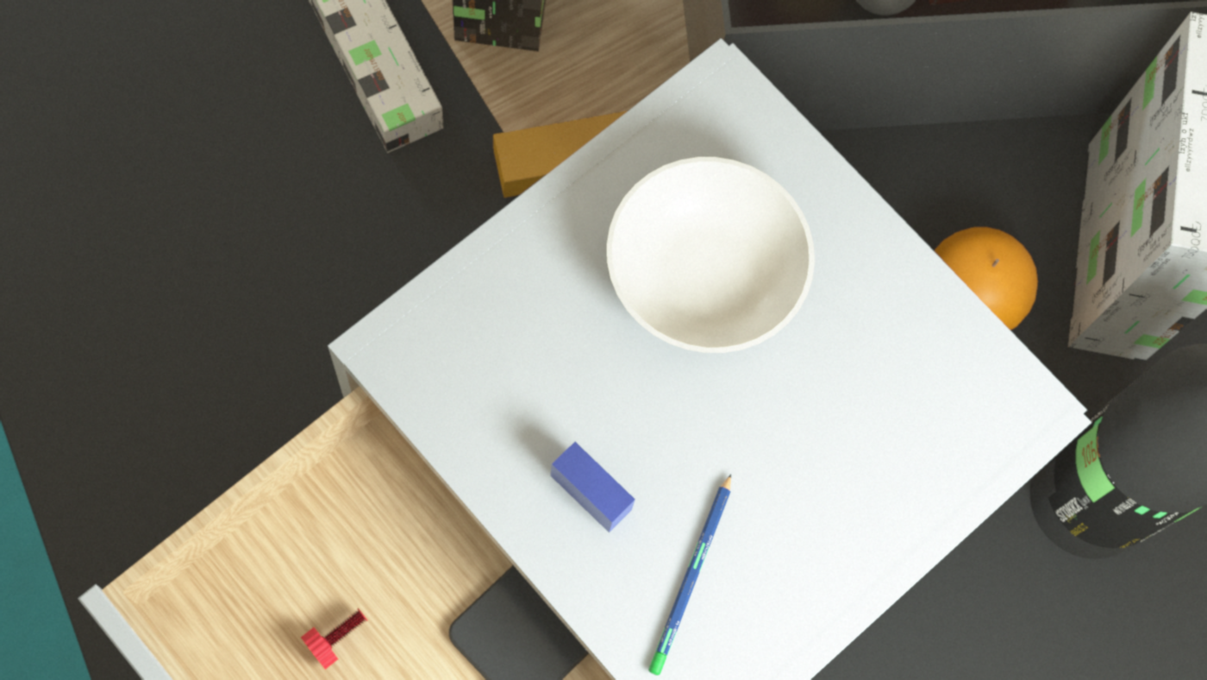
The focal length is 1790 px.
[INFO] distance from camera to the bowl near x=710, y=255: 105 cm
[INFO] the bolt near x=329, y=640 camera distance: 104 cm
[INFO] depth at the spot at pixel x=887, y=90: 131 cm
